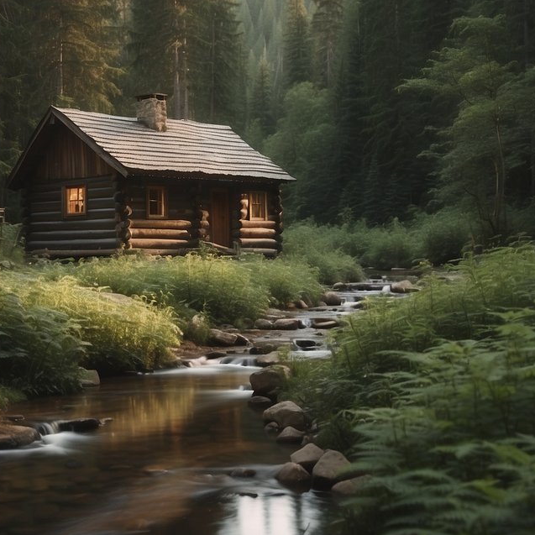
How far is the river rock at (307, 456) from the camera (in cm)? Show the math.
Edges: (314, 444), (299, 464)
True size ≈ 25.1 cm
Size in the image = sqrt((314 - 299)^2 + (464 - 444)^2) = 25 px
Focal length ≈ 700 px
Depth = focal length * true size / size in the image = 700 * 25.1 / 25 = 702.8 cm
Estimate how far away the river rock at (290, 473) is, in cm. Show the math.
Edges: (274, 475), (311, 476)
True size ≈ 34.2 cm
Size in the image = sqrt((311 - 274)^2 + (476 - 475)^2) = 37 px
Depth = focal length * true size / size in the image = 700 * 34.2 / 37 = 647.0 cm
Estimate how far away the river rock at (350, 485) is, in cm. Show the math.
Edges: (330, 490), (369, 479)
True size ≈ 34.9 cm
Size in the image = sqrt((369 - 330)^2 + (490 - 479)^2) = 41 px
Depth = focal length * true size / size in the image = 700 * 34.9 / 41 = 595.9 cm
